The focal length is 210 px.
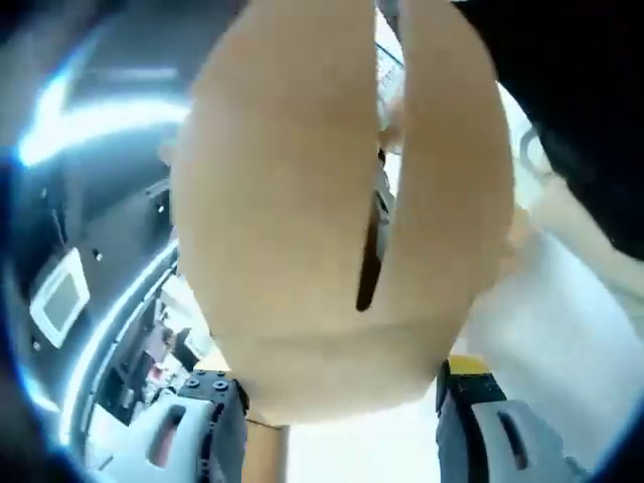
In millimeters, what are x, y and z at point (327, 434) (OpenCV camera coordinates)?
(-11, 178, 162)

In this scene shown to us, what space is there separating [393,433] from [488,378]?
10.0cm

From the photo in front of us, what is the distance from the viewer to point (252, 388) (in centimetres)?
7.6

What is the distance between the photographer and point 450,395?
6.4 cm

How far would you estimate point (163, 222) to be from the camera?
9.822 feet

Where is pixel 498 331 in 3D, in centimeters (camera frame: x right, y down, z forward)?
(11.3, 5.1, 11.2)

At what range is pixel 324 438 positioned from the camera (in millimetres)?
160

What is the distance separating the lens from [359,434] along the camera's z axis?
0.140 m

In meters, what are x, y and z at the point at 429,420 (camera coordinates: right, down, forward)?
(0.065, 0.115, 0.109)

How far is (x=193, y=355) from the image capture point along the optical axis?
1.688 metres

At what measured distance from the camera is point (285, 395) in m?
0.080

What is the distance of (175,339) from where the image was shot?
173.6cm

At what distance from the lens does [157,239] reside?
3.052 meters
